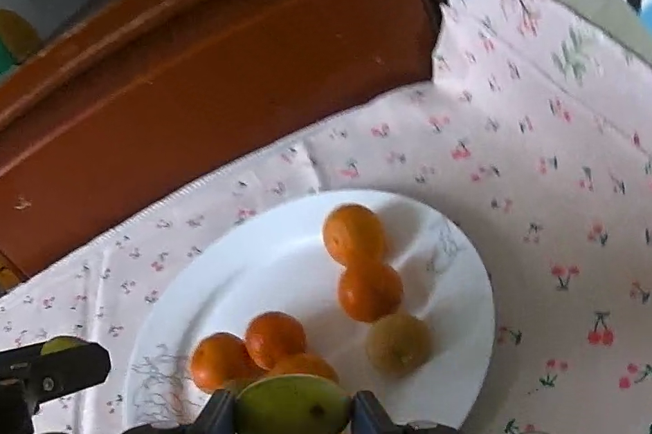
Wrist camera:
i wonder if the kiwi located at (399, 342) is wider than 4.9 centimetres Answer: No.
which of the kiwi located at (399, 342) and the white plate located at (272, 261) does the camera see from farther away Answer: The white plate.
